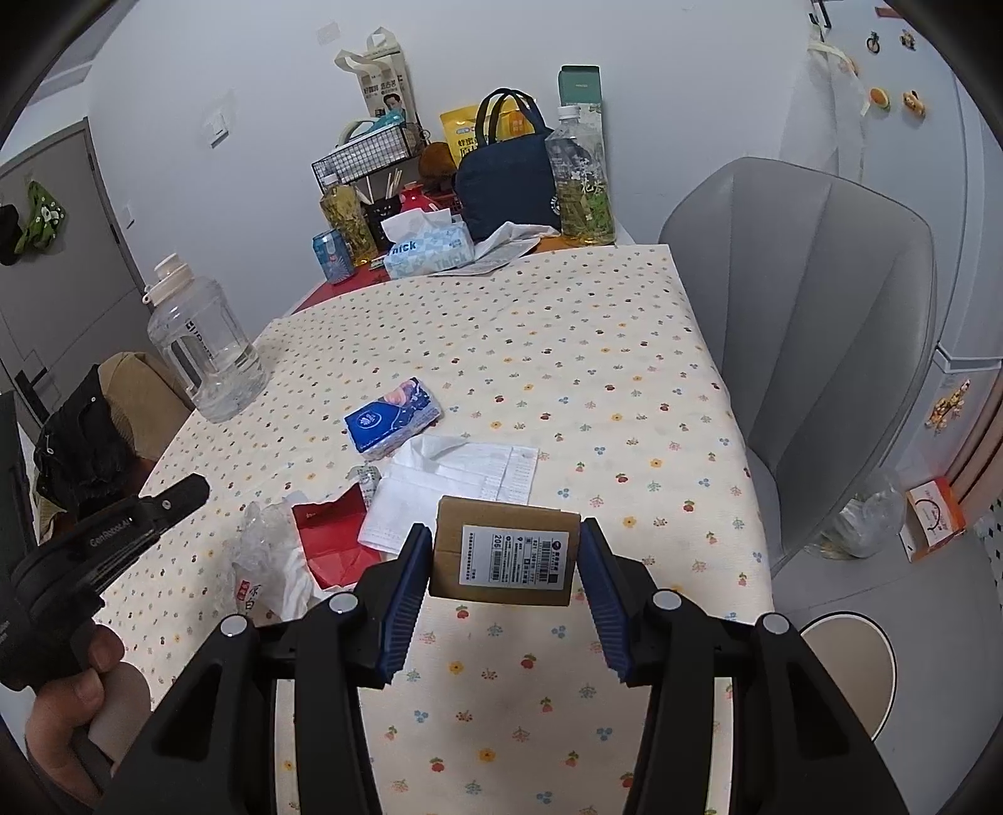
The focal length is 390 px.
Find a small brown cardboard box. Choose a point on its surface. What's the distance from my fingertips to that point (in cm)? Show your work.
Where the fingertips would meet: pixel (504, 536), depth ≈ 12.9 cm
Small brown cardboard box: pixel (457, 513), depth ≈ 11.1 cm
Ahead = object depth − fingertip depth = 11.1 − 12.9 = -1.8 cm
Right of the fingertips ≈ -1.4 cm
Down from the fingertips ≈ -1.2 cm
Total distance = √(ahead² + right² + down²) = √((-1.8)² + (-1.4)² + (-1.2)²) = 2.6 cm
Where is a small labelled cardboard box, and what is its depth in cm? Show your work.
Position in the image: (496, 553)
Edge pixels: (434, 545), (574, 563)
Apparent size = √((574 − 434)² + (563 − 545)²) = 141 px
Real size ≈ 4.3 cm
Distance = focal length × real size ÷ apparent size = 390 × 4.3 ÷ 141 = 11.9 cm
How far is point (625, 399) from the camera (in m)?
0.284
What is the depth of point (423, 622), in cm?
19.2
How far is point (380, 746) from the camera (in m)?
0.141
